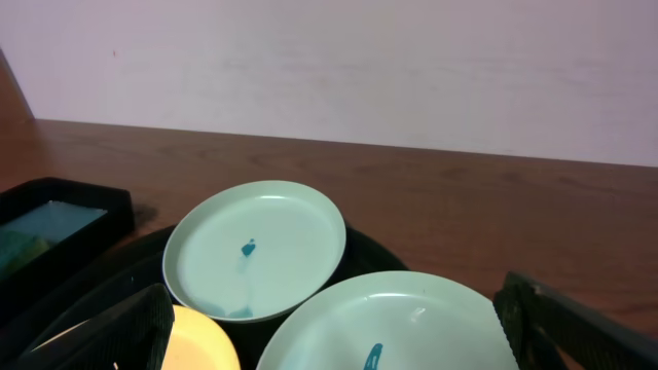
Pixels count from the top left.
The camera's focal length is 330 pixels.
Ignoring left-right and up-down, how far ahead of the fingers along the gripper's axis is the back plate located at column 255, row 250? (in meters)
0.22 m
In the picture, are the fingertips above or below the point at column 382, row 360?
above
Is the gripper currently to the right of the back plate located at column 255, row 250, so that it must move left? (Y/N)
Y
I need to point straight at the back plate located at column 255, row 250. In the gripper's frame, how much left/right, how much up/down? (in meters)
left 0.08 m / down 0.14 m
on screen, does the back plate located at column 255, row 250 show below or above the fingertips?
above
